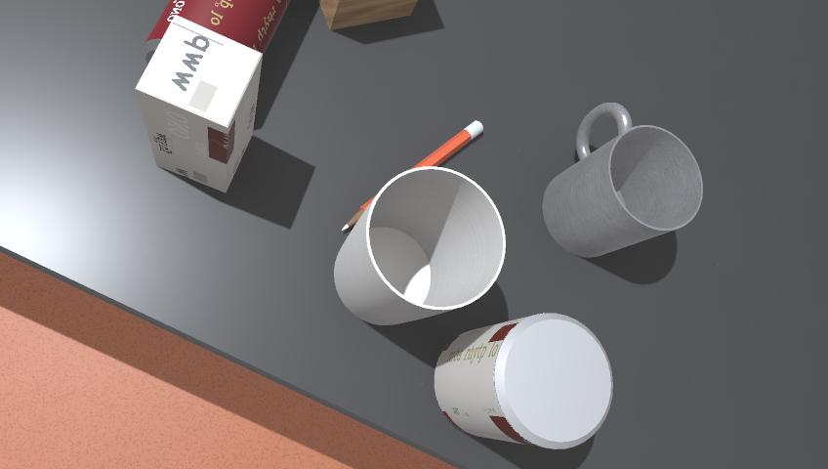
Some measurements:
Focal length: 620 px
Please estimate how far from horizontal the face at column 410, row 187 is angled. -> 89 deg
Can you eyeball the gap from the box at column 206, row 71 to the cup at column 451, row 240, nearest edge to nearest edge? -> 8.3 centimeters
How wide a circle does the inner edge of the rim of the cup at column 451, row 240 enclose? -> 7.6 centimeters
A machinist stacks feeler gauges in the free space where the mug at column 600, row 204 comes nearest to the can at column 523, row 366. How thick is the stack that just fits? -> 8.9 centimeters
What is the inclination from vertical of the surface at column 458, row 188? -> 0 deg
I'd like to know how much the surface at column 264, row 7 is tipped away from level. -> 48 deg
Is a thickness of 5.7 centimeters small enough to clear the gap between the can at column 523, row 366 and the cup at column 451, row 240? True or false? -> False
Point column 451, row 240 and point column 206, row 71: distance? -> 18.2 centimeters
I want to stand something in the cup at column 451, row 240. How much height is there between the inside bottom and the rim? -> 11.6 centimeters
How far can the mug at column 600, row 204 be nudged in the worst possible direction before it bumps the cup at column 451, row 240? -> 10.0 centimeters
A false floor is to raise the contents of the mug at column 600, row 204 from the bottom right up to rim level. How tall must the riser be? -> 8.3 centimeters
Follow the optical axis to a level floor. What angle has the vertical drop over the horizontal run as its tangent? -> 68 deg
